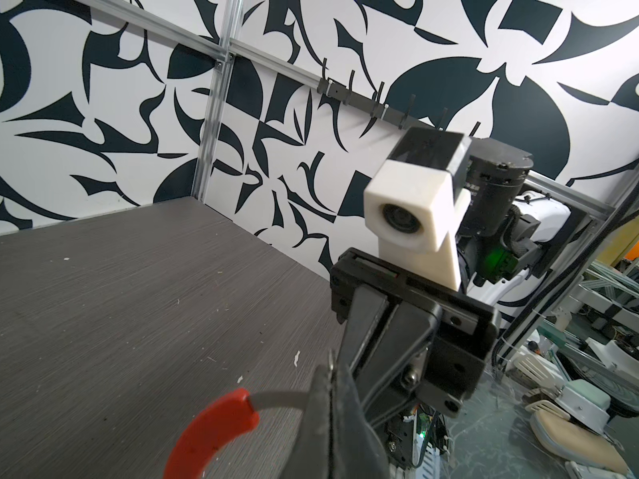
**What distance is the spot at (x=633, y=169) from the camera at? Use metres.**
The spot at (x=633, y=169) sits about 0.518 m away.

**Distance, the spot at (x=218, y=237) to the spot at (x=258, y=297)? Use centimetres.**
Somewhere around 23.8 cm.

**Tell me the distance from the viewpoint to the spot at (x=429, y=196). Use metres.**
Somewhere near 0.105 m.

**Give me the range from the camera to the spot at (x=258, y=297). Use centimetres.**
61.3 cm.

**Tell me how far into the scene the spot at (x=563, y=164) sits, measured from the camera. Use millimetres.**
The spot at (x=563, y=164) sits about 558 mm away.

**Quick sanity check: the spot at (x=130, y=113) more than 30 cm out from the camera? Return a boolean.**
true

